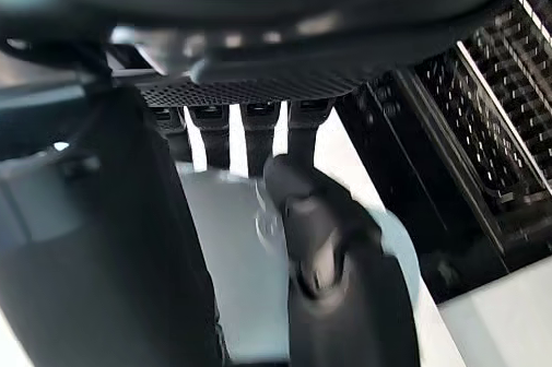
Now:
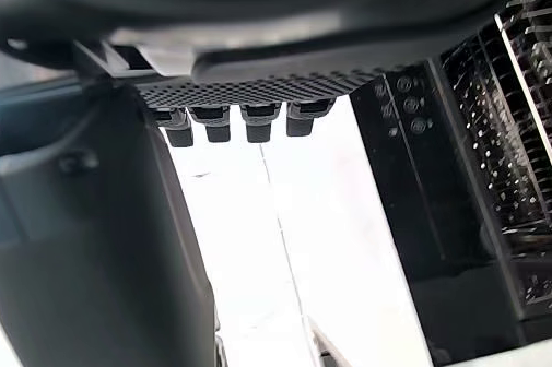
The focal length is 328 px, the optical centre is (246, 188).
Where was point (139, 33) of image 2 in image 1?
on the gripper
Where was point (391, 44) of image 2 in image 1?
on the gripper
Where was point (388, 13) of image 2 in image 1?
on the gripper
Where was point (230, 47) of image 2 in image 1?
on the gripper
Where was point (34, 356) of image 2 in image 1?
on the gripper
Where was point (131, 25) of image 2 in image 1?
on the gripper
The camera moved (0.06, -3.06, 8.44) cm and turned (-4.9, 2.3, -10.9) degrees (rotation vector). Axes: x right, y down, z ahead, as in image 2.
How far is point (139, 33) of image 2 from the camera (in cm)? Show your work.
Match in image 1: it moves with the camera, so can't triangulate
Depth ≈ 4.6 cm
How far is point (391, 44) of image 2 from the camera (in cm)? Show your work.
Match in image 1: it moves with the camera, so can't triangulate
Depth ≈ 5.0 cm
